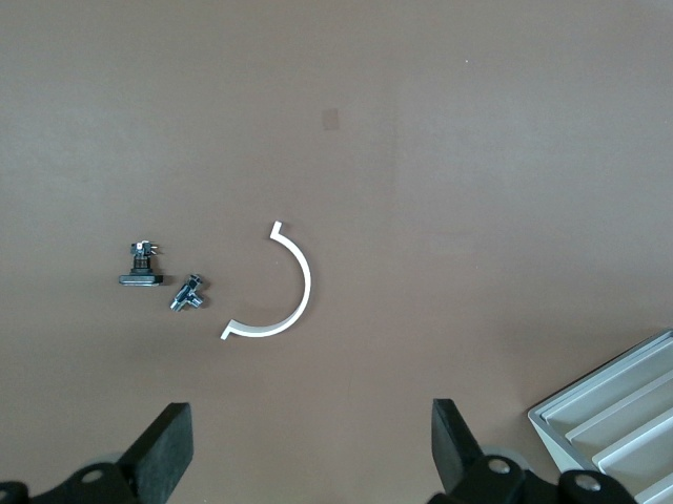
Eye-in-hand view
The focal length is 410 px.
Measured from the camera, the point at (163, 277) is six hundred ten millimetres away.
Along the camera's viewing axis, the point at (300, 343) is six hundred thirty-five millimetres out.
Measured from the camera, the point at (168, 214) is five hundred ninety-eight millimetres away.
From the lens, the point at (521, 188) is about six hundred eighteen millimetres away.
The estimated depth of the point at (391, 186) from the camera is six hundred nine millimetres.
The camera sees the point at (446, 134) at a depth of six hundred two millimetres.
